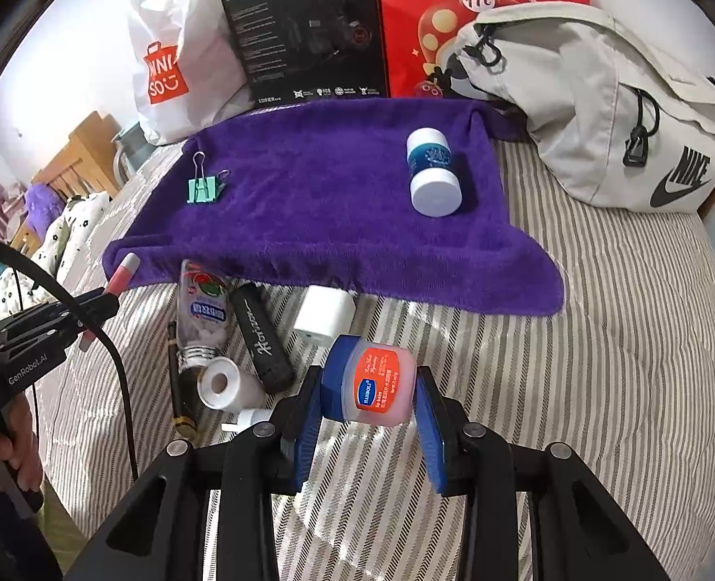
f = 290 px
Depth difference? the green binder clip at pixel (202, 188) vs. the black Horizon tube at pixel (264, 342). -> 0.091 meters
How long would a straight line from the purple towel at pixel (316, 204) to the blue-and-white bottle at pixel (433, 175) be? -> 0.099 meters
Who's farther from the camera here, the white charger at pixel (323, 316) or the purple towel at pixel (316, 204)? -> The purple towel
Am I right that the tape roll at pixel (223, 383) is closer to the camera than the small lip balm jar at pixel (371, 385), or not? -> Nope
